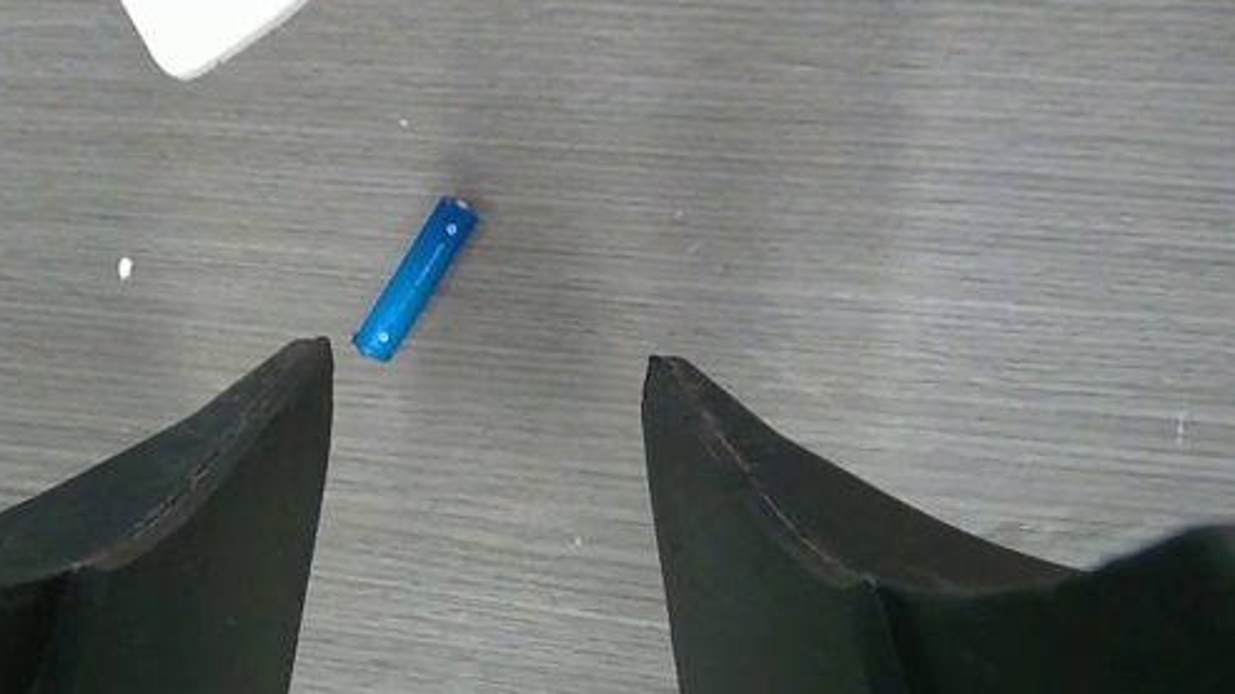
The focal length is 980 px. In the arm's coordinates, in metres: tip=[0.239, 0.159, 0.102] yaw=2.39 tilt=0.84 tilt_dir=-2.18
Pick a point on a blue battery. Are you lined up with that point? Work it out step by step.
Blue battery: at (452, 224)
Spot straight below the gripper: (548, 312)
Offset right in the picture ~ -0.021 m
Offset up in the picture ~ 0.021 m
Picture right, in the arm's axes = (cos(yaw), sin(yaw)) = (cos(2.39), sin(2.39)) = (-0.731, 0.683)
Picture up, in the arm's axes = (-sin(yaw), cos(yaw)) = (-0.683, -0.731)
Move = offset right * picture right + offset up * picture up = -0.021 * (-0.731, 0.683) + 0.021 * (-0.683, -0.731) = (0.001, -0.030) m
Goal = tip + move = (0.239, 0.159) + (0.001, -0.030) = (0.240, 0.129) m
Length of the move = sqrt(0.001**2 + (-0.030)**2) = 0.030 m
Lined up (within 0.02 m)? 0.030 >= 0.02, so no
